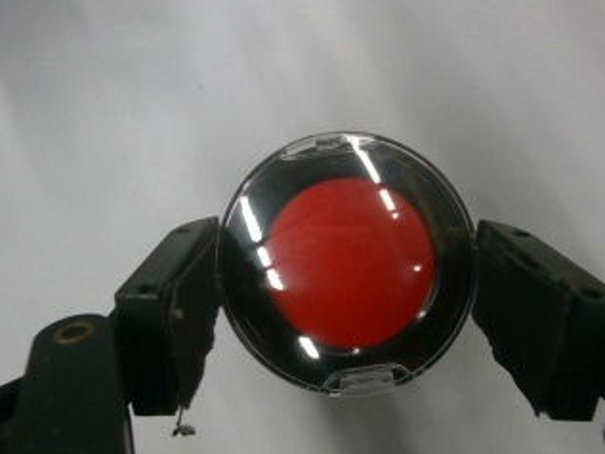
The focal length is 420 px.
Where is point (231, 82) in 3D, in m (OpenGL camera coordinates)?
(-0.028, 0.057, -0.164)

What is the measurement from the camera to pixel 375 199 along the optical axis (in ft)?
0.275

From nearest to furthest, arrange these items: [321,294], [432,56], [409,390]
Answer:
[321,294], [409,390], [432,56]

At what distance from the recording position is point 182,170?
0.159 m

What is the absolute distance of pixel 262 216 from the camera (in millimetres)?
84

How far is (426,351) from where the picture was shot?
0.081 meters

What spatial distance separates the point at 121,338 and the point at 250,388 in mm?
89

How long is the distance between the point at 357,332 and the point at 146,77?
138mm

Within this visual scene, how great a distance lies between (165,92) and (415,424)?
154 mm

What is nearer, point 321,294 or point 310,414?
point 321,294

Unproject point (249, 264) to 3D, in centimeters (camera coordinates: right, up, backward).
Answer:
(-1.1, -0.8, -8.4)

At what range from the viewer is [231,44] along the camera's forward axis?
0.549 feet

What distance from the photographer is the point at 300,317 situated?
0.272 feet

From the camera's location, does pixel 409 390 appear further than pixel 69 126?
No

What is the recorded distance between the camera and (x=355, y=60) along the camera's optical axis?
0.164m

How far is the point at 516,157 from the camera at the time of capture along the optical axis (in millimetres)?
154

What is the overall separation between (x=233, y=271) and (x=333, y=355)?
0.085 feet
